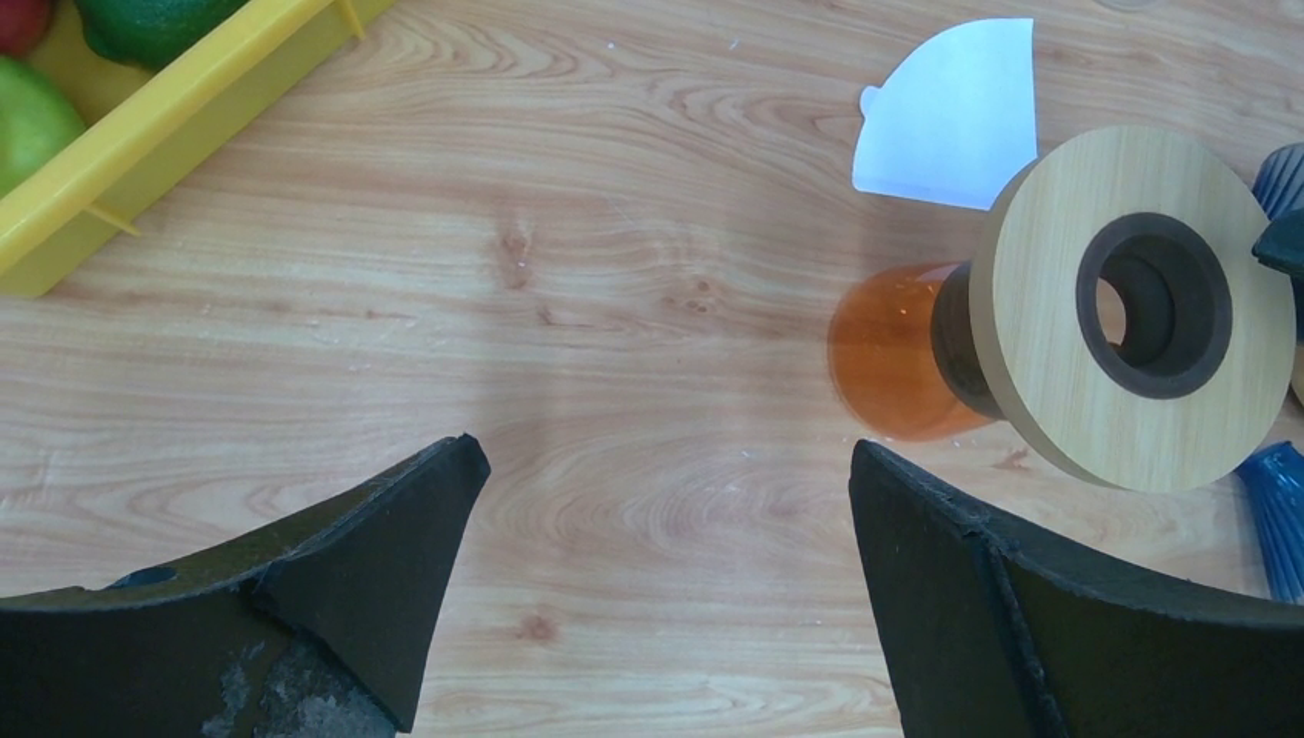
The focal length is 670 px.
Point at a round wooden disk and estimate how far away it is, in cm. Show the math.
Position in the image: (1157, 445)
Edge pixels: (1070, 142), (1193, 487)
Size in pixels = √((1193 − 1070)² + (487 − 142)²) = 366 px
True size ≈ 11.7 cm
Depth = focal length × true size / size in pixels = 670 × 11.7 / 366 = 21.4 cm
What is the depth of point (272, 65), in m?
0.264
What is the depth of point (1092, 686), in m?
0.066
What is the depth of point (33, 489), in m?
0.259
